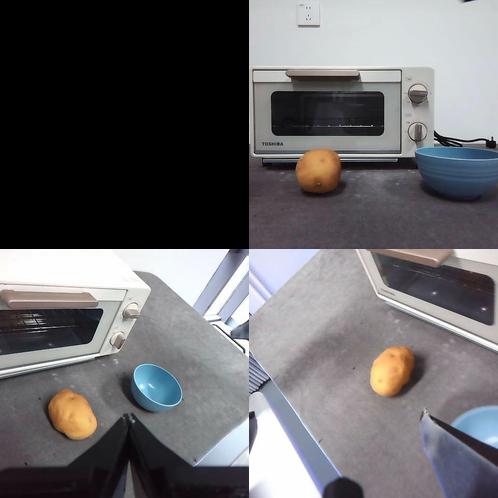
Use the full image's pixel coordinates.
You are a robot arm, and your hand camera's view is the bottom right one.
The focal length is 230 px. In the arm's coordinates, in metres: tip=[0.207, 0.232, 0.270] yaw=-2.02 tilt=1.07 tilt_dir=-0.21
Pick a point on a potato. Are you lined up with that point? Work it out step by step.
Potato: pixel (392, 371)
Spot straight below the gripper: (411, 497)
Error right in the picture ≈ 0.010 m (measured parallel to the ground, though from here the point appears left of the landing spot)
Error up in the picture ≈ 0.173 m
Picture right, in the arm's axes = (cos(yaw), sin(yaw)) = (cos(-2.02), sin(-2.02)) = (-0.434, -0.901)
Picture up, in the arm's axes = (-sin(yaw), cos(yaw)) = (0.901, -0.434)
Move = error right × picture right + error up × picture up = 0.010 × (-0.434, -0.901) + 0.173 × (0.901, -0.434) = (0.152, -0.084) m
Target = tip + move = (0.207, 0.232) + (0.152, -0.084) = (0.359, 0.148) m
Distance to move = √(0.152² + (-0.084)²) = 0.174 m
Lined up (within 0.02 m)? 0.174 ≥ 0.02, so no
